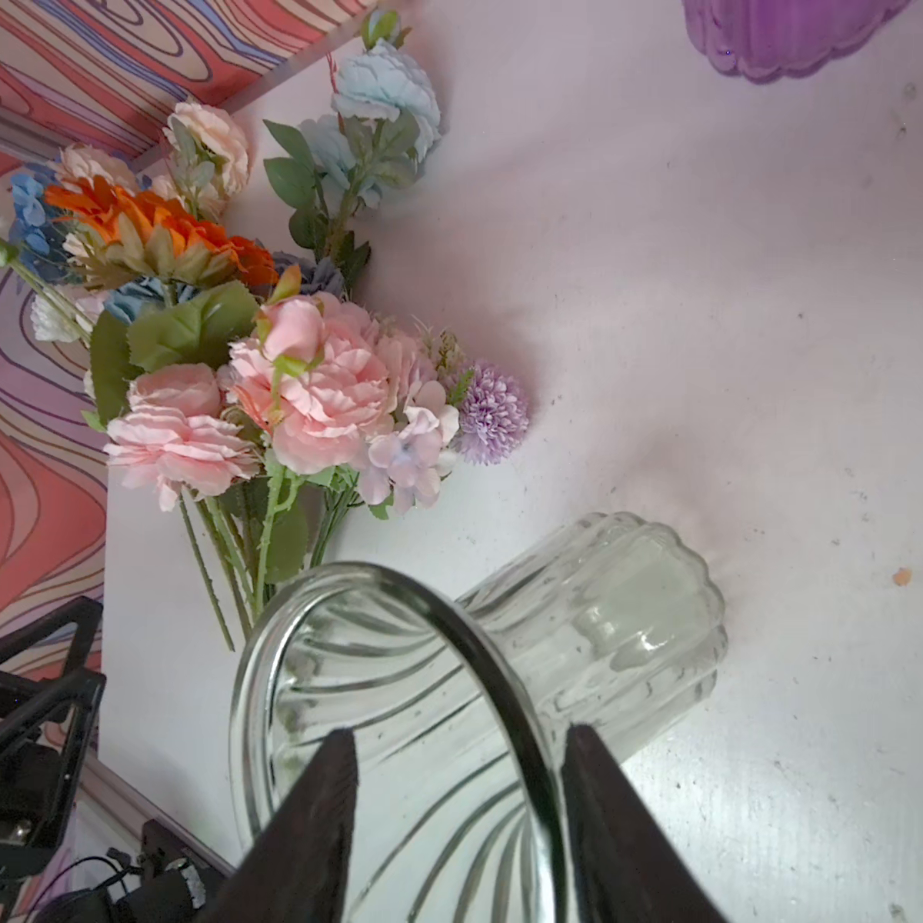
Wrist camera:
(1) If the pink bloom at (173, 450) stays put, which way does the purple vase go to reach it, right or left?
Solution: Left.
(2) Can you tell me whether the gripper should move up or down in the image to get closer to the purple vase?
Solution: Up.
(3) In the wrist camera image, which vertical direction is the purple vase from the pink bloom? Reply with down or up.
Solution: Up.
